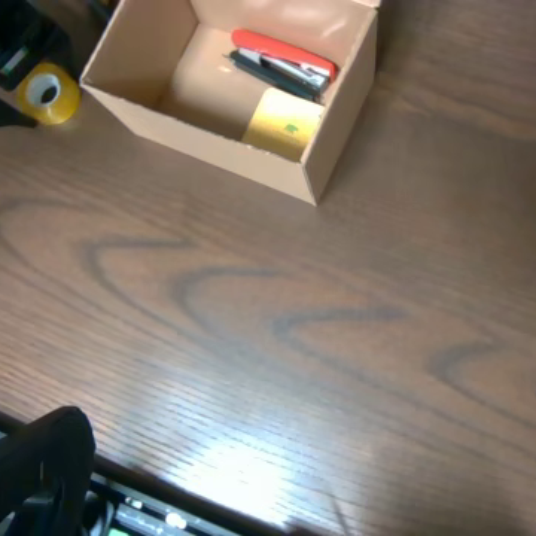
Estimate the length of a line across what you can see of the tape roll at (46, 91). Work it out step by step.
Actual size ≈ 5.3 cm
Edge pixels: (30, 115), (68, 76)
Size in pixels = √((68 - 30)² + (115 - 76)²) = 54 px
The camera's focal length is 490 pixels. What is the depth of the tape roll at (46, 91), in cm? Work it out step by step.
Distance = focal length · actual size / size in pixels = 490 · 5.3 / 54 = 48.1 cm
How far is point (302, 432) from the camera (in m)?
0.404
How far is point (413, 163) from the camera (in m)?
0.434
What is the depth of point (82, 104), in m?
0.475
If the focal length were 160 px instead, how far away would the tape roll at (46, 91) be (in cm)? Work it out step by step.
Distance = focal length · actual size / size in pixels = 160 · 5.3 / 54 = 15.7 cm
